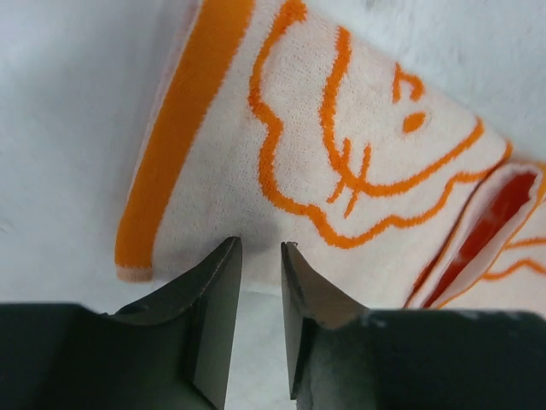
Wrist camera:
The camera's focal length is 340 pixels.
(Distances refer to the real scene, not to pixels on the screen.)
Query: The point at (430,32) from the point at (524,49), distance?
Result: roughly 6.6 cm
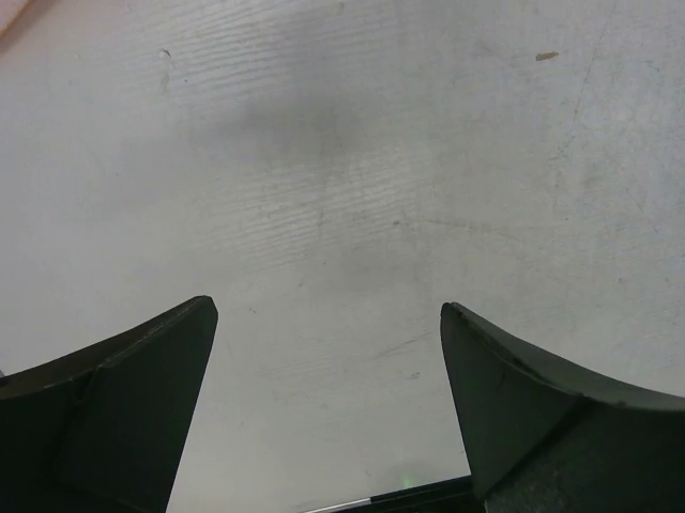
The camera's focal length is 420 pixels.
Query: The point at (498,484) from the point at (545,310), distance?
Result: roughly 24.2 cm
